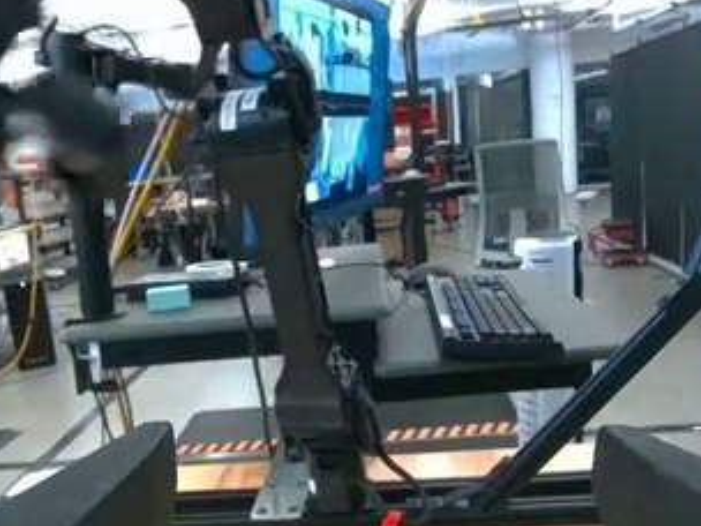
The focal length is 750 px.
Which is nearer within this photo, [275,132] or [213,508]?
[275,132]

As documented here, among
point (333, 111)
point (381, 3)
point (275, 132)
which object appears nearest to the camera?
point (275, 132)

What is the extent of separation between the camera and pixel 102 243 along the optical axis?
3.413 feet

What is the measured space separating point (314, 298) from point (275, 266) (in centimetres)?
4.3

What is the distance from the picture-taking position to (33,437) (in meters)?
3.281

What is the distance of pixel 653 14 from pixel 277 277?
16.529 feet

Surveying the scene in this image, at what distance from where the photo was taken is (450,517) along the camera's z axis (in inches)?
26.66

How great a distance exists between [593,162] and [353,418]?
4.991 m

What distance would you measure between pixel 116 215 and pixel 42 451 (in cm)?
236.7

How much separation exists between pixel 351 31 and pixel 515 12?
13.086ft

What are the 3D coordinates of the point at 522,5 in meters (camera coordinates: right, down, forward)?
(1.084, -1.623, 4.929)

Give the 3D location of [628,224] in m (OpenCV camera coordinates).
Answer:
(1.946, -0.258, 5.362)

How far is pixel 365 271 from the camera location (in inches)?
49.28

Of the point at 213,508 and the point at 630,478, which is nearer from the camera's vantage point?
the point at 630,478

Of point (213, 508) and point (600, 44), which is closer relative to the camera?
point (213, 508)

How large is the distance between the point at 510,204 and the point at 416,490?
3222 millimetres

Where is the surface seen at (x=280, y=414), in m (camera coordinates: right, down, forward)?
(-0.063, 0.135, 0.656)

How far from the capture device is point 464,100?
4840 millimetres

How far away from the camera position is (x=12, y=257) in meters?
4.589

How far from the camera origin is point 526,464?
0.670 meters

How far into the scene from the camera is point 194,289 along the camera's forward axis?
112.1 centimetres

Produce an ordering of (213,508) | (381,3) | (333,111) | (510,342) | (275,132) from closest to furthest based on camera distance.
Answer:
(275,132) < (213,508) < (510,342) < (333,111) < (381,3)

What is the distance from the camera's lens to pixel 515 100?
495.4 cm
